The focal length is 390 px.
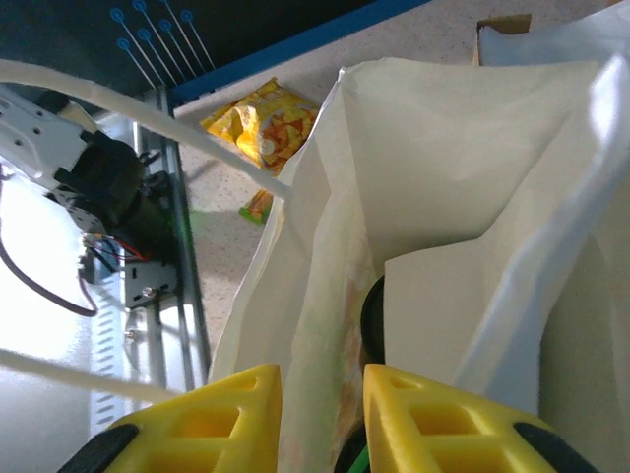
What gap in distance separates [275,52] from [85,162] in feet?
1.352

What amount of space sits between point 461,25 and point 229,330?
0.616m

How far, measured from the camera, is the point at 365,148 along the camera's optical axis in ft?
0.647

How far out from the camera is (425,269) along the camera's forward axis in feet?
0.770

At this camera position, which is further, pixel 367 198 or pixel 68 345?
pixel 68 345

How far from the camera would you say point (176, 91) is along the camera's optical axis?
2.216ft

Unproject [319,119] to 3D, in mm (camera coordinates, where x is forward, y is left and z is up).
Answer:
(160, -1, 50)

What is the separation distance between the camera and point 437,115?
16.9 cm

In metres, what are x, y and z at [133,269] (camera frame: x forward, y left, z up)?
(0.469, 0.224, -0.035)

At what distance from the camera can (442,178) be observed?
196 millimetres

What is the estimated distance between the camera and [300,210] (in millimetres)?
158

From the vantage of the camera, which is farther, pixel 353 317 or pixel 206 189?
pixel 206 189

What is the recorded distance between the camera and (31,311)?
1.596ft

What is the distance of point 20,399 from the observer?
42.7 cm

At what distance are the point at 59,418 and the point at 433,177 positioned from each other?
0.449 m

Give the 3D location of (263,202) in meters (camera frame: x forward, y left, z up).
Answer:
(0.463, 0.064, 0.045)

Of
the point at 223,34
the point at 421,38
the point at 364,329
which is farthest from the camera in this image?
the point at 223,34

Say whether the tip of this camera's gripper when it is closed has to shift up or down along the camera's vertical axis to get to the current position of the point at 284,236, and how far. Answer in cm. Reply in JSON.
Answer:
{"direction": "up", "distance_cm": 3.6}

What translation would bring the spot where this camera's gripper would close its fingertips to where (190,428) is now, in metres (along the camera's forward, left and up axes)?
(-0.022, 0.025, 0.000)

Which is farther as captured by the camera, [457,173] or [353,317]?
[353,317]

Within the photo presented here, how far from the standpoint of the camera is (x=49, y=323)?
47.2 cm

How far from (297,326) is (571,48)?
0.484 metres

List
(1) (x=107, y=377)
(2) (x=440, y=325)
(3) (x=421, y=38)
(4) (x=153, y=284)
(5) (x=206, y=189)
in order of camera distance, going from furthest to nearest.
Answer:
(3) (x=421, y=38), (5) (x=206, y=189), (4) (x=153, y=284), (1) (x=107, y=377), (2) (x=440, y=325)

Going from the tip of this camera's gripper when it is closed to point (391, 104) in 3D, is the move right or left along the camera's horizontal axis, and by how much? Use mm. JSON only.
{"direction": "right", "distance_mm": 32}

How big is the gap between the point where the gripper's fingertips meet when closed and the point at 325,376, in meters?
0.155

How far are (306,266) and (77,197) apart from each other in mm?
306

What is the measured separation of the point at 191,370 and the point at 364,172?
293 mm
